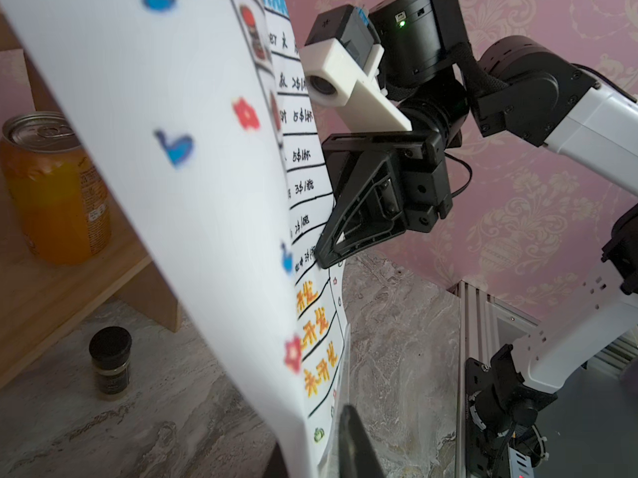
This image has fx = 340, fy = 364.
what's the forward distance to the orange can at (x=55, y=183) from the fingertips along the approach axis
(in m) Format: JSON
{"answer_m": 0.18}
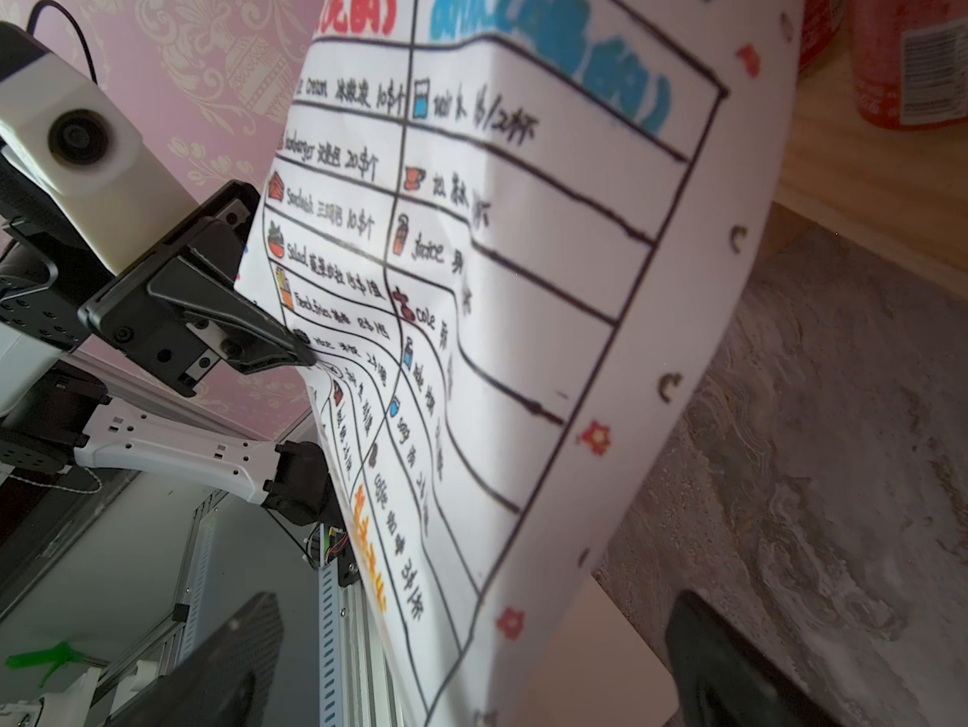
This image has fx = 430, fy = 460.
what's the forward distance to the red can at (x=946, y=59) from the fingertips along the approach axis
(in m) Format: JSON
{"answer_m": 0.12}
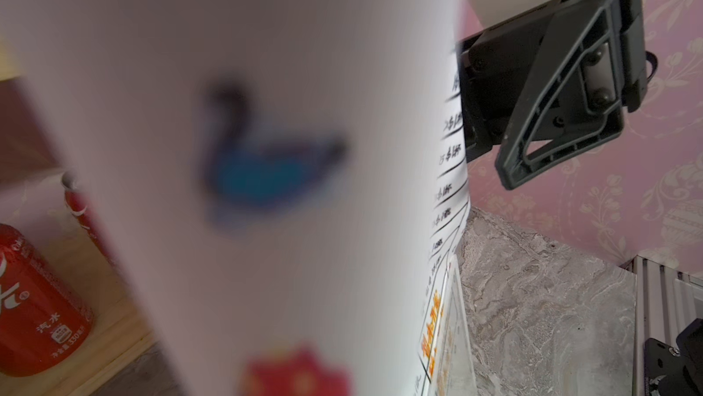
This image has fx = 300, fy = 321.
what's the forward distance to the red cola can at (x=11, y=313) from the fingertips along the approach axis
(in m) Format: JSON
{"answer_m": 0.09}
